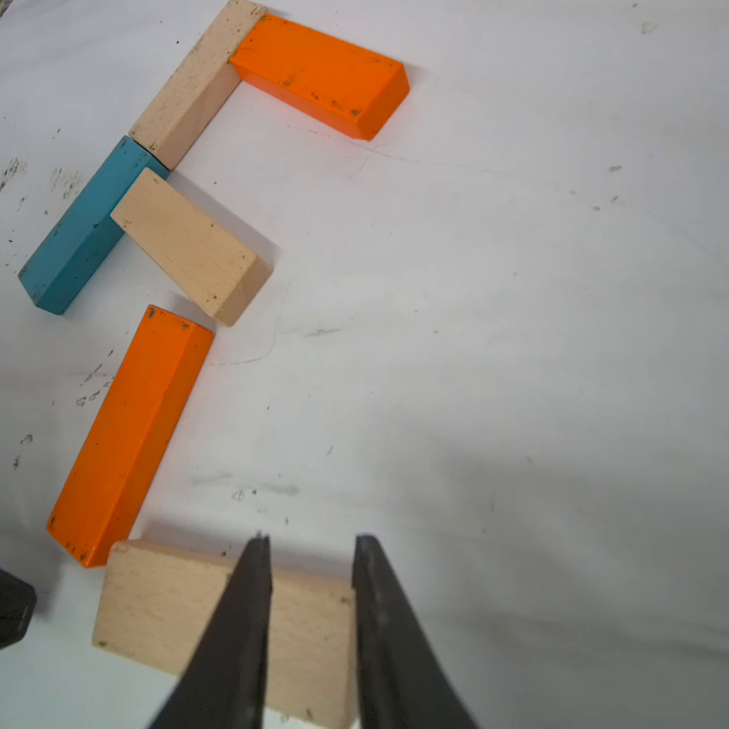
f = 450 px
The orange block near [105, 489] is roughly 0.03 m across.
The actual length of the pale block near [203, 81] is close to 0.09 m.
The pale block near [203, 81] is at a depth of 0.22 m.
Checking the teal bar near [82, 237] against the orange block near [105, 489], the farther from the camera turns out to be the teal bar.
